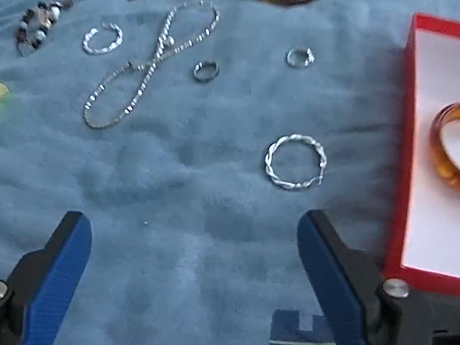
estimated width of the silver charm near (290, 138) (cm): 4.0
range to the silver charm near (290, 138) (cm): 23.8
